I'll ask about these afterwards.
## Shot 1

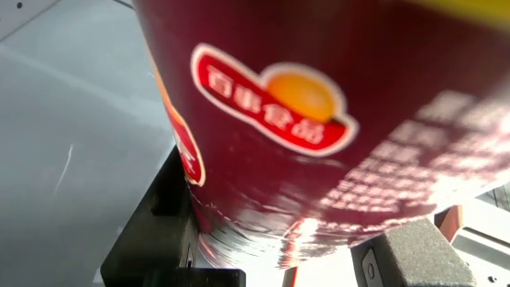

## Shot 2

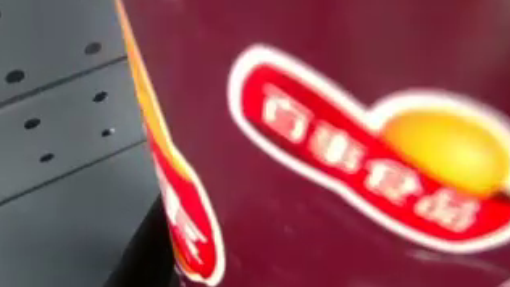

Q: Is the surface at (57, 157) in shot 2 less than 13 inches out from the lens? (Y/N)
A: Y.
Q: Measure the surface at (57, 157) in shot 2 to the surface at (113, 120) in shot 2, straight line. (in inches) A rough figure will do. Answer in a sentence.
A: I get 1 inch.
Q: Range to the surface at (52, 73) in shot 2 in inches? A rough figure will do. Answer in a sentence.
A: The surface at (52, 73) in shot 2 sits about 7 inches away.
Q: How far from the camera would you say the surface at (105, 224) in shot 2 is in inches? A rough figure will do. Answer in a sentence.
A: It's 8 inches away.
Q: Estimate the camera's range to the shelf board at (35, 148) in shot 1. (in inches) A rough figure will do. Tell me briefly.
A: Estimated at 8 inches.
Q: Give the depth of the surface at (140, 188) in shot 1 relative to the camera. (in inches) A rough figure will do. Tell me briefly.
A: Around 9 inches.
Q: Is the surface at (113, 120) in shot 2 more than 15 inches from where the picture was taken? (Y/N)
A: N.
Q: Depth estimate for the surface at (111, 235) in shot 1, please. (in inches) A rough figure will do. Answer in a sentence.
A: It's about 8 inches away.
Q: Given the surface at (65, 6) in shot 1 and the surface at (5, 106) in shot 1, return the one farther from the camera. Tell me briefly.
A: The surface at (65, 6) in shot 1, by depth.
